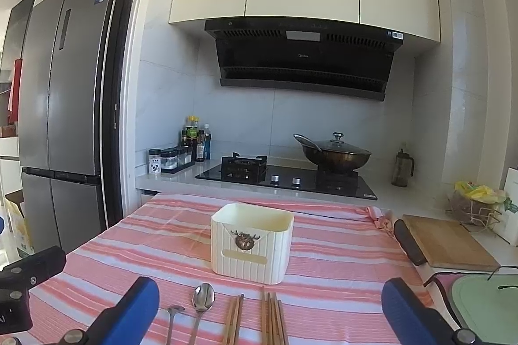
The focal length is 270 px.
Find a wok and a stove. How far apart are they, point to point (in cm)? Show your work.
Wok: at (338, 157), depth ≈ 107.2 cm
Stove: at (235, 168), depth ≈ 121.9 cm
Difference across the image ≈ 43.7 cm
Depth difference = 121.9 − 107.2 = 14.7 cm
Total distance = √(difference across the image² + depth difference²) = √(43.7² + 14.7²) = 46.1 cm
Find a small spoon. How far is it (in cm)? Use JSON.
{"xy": [203, 296], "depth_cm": 46.2}
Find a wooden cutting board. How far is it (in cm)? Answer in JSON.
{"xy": [446, 244], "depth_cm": 58.9}
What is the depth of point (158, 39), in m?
0.991
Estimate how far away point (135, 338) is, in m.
0.084
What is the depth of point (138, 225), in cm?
74.3
